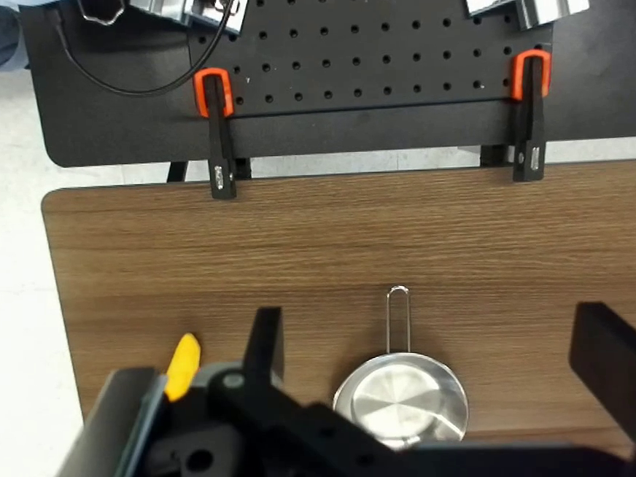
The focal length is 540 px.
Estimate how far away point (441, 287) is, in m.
0.518
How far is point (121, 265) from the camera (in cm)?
50.9
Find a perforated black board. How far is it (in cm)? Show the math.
Pixel: (326, 55)
Endpoints: (210, 59), (549, 44)
Size in pixels = √((549 − 210)² + (59 − 44)²) = 339 px
True size ≈ 28.3 cm
Depth = focal length × true size / size in pixels = 540 × 28.3 / 339 = 45.1 cm
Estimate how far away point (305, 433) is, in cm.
9.1
